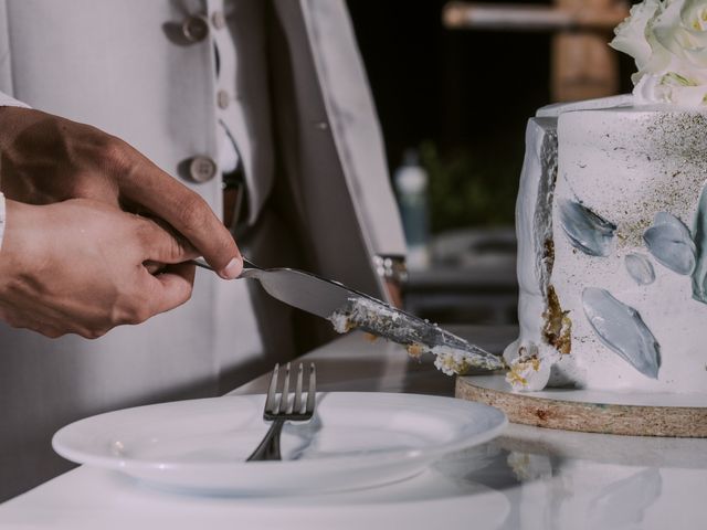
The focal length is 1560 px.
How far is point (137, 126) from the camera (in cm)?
142.6
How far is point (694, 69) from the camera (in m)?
0.985
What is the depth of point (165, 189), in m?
1.022
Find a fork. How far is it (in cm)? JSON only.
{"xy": [284, 411], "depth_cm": 91.0}
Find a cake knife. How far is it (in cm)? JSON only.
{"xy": [363, 314], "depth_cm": 103.4}
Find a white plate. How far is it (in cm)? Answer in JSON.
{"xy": [307, 448], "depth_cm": 87.8}
